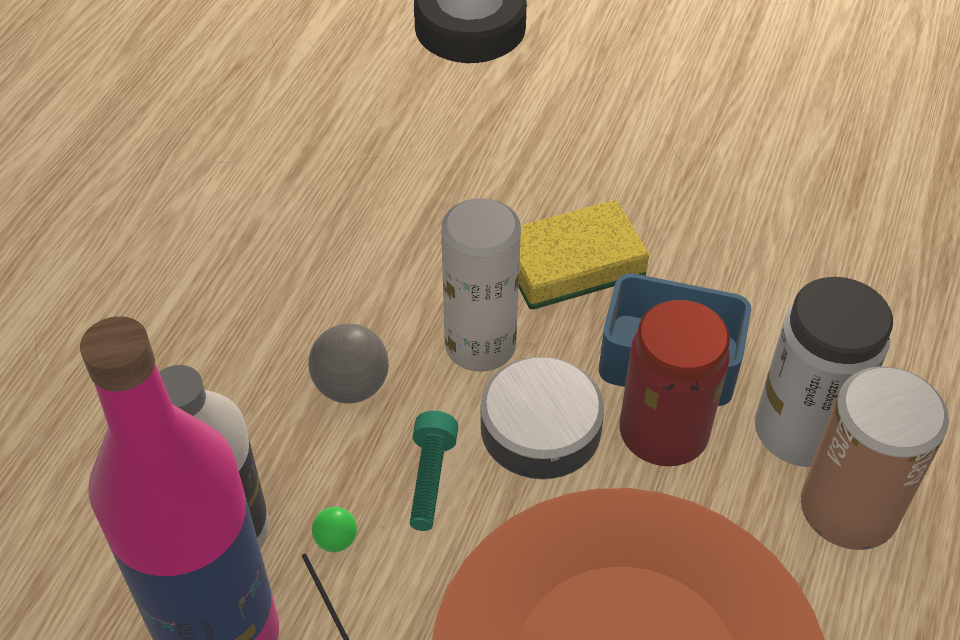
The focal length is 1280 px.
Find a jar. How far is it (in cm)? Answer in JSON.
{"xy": [819, 362], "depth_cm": 79.8}
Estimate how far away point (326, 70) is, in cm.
114.7
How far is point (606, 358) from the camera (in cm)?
91.3
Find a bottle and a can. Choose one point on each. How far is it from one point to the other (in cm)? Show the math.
Bottle: at (172, 501), depth ≈ 63.3 cm
Can: at (873, 456), depth ≈ 76.2 cm
Gap in the image plane ≈ 38.6 cm
Depth gap = 76.2 - 63.3 = 12.9 cm
Distance = √(gap in the image plane² + depth gap²) = √(38.6² + 12.9²) = 40.7 cm
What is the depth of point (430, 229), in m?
1.026
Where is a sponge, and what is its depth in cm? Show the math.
Location: (578, 254)
Edge pixels: (567, 213), (590, 292)
Size in pixels = √((590 - 567)² + (292 - 213)²) = 82 px
Physical size ≈ 6.7 cm
Distance = focal length × physical size / size in pixels = 1280 × 6.7 / 82 = 104.6 cm
